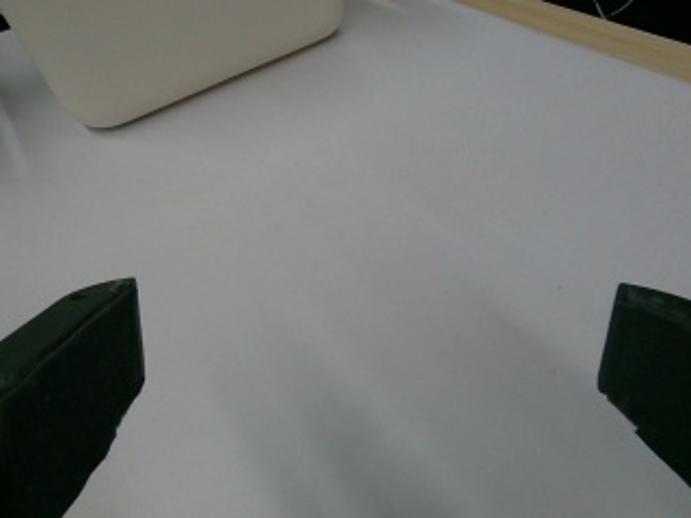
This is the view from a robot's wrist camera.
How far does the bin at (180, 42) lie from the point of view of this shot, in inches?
12.7 in

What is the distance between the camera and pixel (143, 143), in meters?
0.327 m

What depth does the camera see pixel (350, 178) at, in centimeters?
28.4 cm

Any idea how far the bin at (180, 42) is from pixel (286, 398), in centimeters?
26.3 cm

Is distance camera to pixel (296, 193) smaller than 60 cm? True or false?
True

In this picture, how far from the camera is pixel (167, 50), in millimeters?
321 mm

